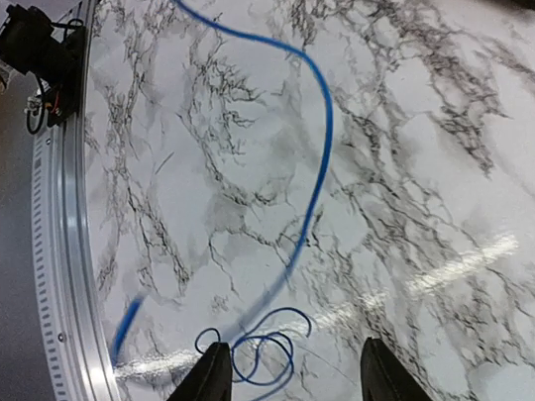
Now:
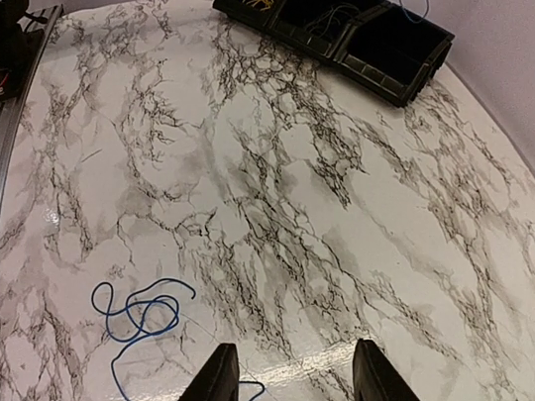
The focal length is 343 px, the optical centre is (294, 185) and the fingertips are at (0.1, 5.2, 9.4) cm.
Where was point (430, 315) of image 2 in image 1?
out of view
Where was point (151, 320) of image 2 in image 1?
[266, 355]
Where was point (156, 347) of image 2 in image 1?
[275, 385]
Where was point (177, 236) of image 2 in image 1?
[281, 251]
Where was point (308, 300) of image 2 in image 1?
[448, 314]
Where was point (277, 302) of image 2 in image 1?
[410, 321]
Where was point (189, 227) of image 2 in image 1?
[293, 237]
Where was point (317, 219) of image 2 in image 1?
[453, 199]
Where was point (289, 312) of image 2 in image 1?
[425, 332]
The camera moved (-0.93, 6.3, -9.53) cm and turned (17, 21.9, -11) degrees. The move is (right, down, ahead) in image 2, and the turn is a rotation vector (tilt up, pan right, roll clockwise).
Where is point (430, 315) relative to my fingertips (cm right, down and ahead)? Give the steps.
Match in image 1: out of view, so can't triangulate
Depth by eye ≈ 29.6 cm
Right of the camera ≈ 13.1 cm
Down from the camera ≈ 12.5 cm
Offset = (right, down, depth) - fingertips = (13.1, 12.5, 29.6) - (0.1, 5.2, 9.4) = (13.0, 7.3, 20.2) cm
Would the fingertips close on that exact spot? no
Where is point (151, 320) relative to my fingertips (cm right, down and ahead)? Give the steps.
Match in image 1: (266, 355)
Lens distortion: large, but it has little effect on this depth
Without the rotation = (266, 355) rotated by (-17, -21.9, 11) degrees = (34, 525)
Parallax in y = 525 - 320 = 205 px
Pixels from centre = 525 - 185 = 340 px
Depth = (focal length × move down - pixels from centre × move ahead) / parallax = (343 × 6.3 - 340 × (-9.53)) / 205 = (2160.9 - (-3240.2)) / 205 = 5401.1 / 205 = 26.3 cm
Right of the camera ≈ -12.4 cm
Down from the camera ≈ 11.6 cm
Offset = (right, down, depth) - fingertips = (-12.4, 11.6, 26.3) - (0.1, 5.2, 9.4) = (-12.5, 6.4, 16.9) cm
Would the fingertips close on that exact spot? no
